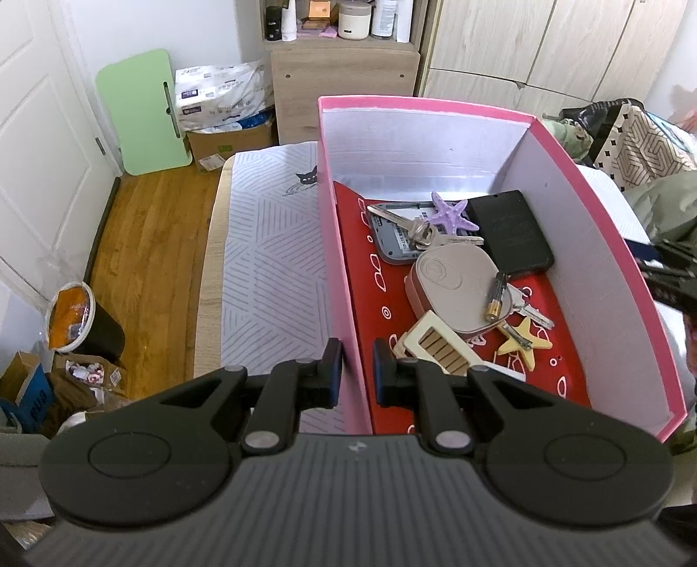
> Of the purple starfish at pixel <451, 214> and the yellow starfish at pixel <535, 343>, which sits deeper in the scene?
The purple starfish.
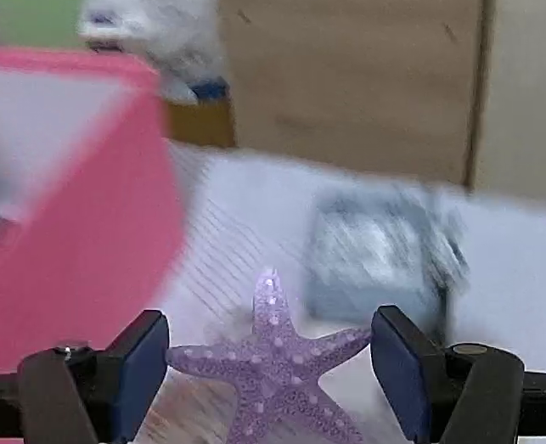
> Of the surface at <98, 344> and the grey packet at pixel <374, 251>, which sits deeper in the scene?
The grey packet at pixel <374, 251>.
